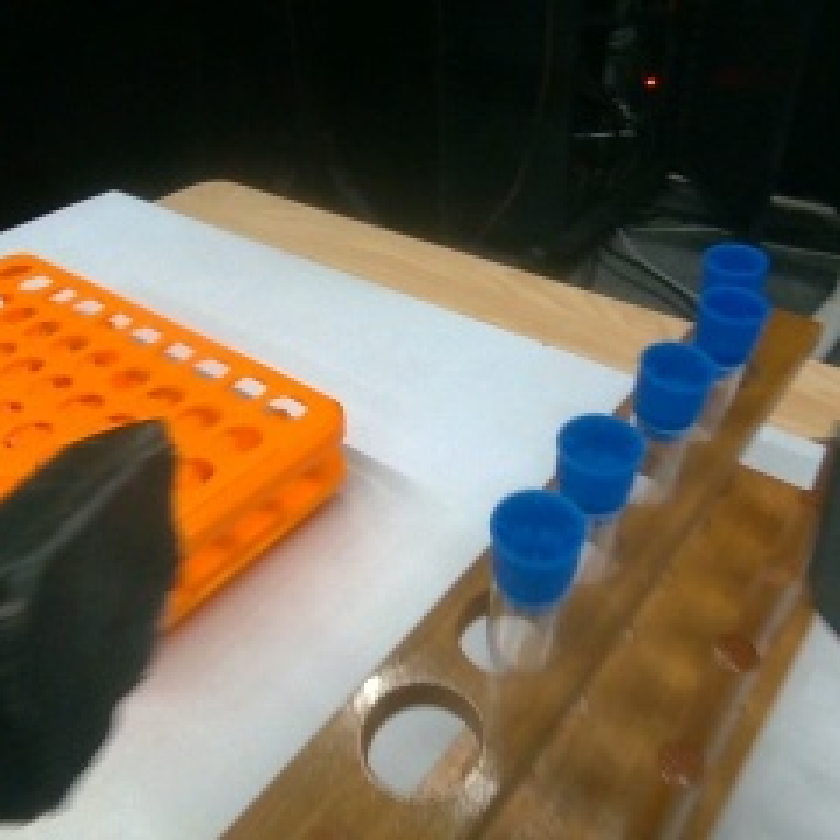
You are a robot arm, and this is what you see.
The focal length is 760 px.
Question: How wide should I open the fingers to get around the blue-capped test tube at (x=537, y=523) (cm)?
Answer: 1.3 cm

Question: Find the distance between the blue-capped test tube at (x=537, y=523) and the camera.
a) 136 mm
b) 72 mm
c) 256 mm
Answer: a) 136 mm

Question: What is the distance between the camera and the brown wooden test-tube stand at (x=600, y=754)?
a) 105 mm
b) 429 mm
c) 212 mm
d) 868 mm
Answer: c) 212 mm

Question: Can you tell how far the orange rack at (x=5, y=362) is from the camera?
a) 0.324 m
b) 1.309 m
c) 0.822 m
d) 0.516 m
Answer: a) 0.324 m

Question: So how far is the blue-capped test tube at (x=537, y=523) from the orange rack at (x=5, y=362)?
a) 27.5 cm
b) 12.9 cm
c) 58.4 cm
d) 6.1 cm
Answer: a) 27.5 cm

